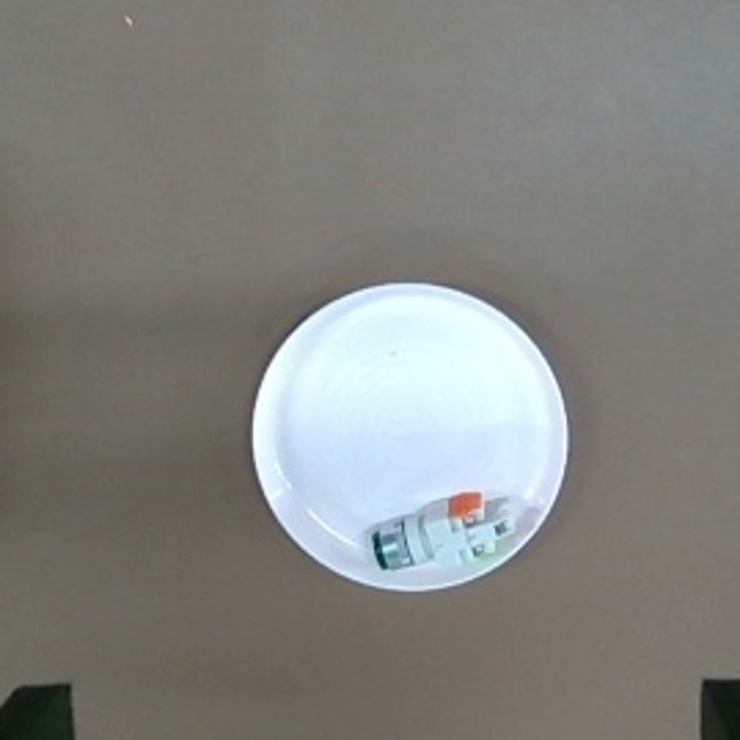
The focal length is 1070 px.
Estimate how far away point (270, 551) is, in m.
0.65
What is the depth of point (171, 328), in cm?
63.9
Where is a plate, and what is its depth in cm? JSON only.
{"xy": [405, 400], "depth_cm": 63.5}
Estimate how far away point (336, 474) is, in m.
0.64
